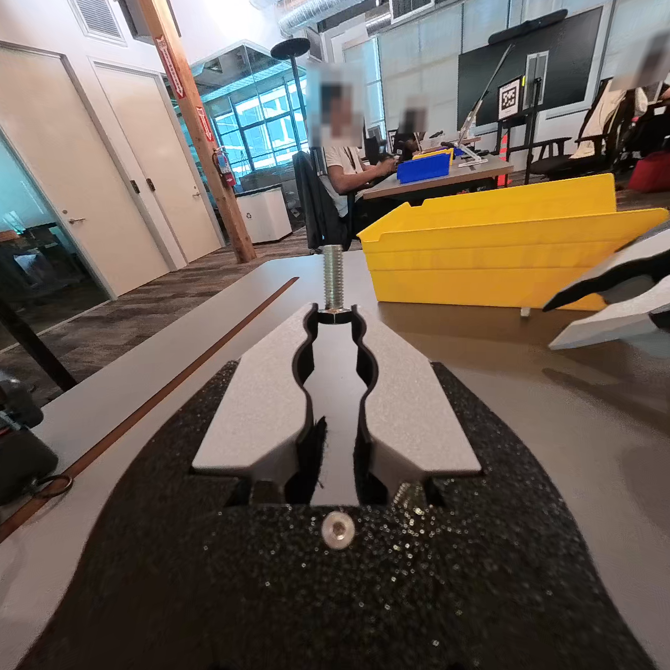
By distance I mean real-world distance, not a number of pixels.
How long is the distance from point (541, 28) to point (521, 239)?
19.365 feet

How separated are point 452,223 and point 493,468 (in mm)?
517

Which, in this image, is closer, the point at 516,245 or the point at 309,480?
the point at 309,480

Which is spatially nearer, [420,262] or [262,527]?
[262,527]

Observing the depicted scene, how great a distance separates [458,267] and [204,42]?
5340mm

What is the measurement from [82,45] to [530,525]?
5.197m

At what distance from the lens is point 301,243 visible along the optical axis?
12.998 feet

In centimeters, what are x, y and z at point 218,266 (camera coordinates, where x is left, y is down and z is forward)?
(159.2, -93.8, 384.6)

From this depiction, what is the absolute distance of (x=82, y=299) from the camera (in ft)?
10.497

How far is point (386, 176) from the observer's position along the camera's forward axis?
7.244 feet

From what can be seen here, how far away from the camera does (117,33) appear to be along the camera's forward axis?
3372mm

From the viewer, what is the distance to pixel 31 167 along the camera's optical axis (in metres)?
2.712

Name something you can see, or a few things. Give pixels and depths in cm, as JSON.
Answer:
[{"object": "bolt", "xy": [334, 277], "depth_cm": 13.2}, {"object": "grey table", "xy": [543, 417], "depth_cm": 20.5}, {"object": "yellow bin", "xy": [482, 261], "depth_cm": 32.3}, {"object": "small metal nut", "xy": [525, 312], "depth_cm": 31.5}]

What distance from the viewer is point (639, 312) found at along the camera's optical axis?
18.8 centimetres

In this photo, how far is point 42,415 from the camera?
25.0 centimetres

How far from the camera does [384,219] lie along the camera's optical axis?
45.0cm

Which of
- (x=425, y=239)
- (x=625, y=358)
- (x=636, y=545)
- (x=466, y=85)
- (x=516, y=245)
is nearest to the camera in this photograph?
(x=636, y=545)

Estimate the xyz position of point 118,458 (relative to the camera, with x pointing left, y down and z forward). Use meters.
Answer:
(0.195, 0.112, 0.254)
